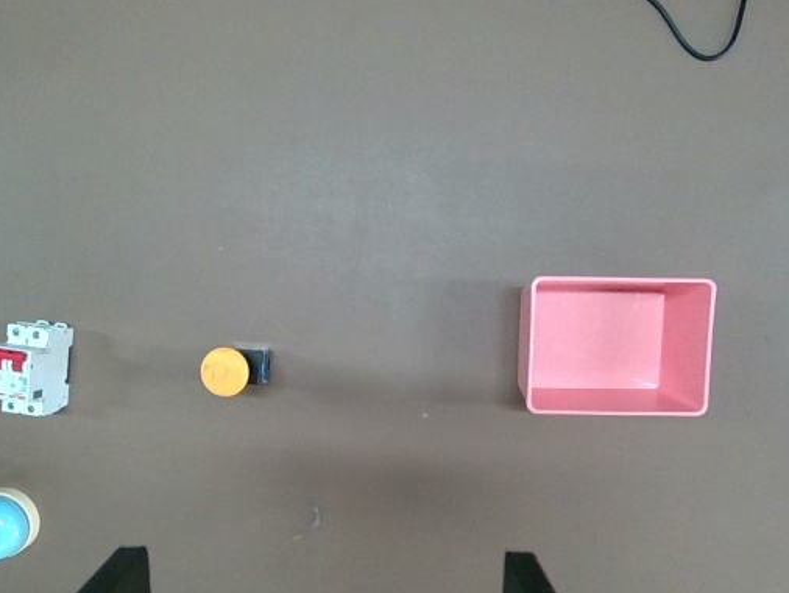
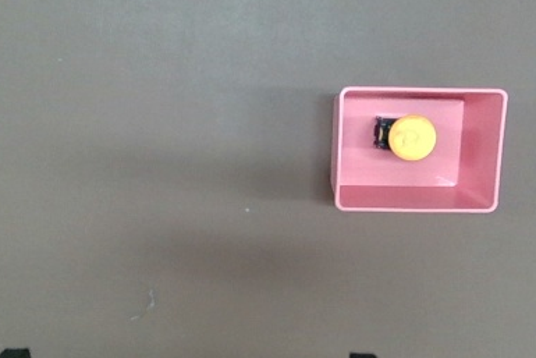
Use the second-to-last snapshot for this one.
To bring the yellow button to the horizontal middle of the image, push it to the right.
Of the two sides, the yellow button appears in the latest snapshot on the right.
